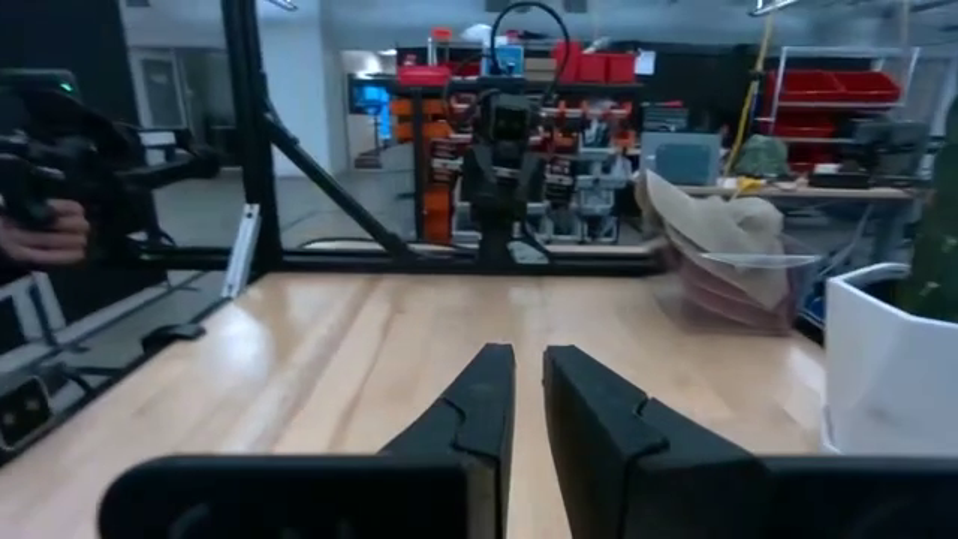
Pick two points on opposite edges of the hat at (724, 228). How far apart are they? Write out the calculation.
True size ≈ 18.8 cm
Opposite edges: (642, 177), (784, 266)
Size in pixels = √((784 - 642)² + (266 - 177)²) = 168 px
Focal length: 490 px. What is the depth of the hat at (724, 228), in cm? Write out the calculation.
Distance = focal length · true size / size in pixels = 490 · 18.8 / 168 = 54.8 cm
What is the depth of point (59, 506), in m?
0.30
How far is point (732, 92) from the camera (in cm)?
359.9
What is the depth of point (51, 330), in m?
2.15
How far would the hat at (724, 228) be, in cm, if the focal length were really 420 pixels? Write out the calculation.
Distance = focal length · true size / size in pixels = 420 · 18.8 / 168 = 47.0 cm
